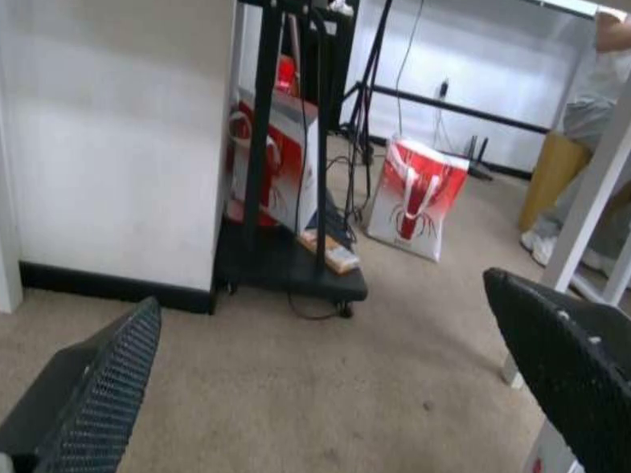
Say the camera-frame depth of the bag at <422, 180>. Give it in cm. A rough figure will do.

140 cm

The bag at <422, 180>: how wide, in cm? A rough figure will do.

26 cm

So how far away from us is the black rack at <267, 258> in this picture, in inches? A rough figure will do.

42 in

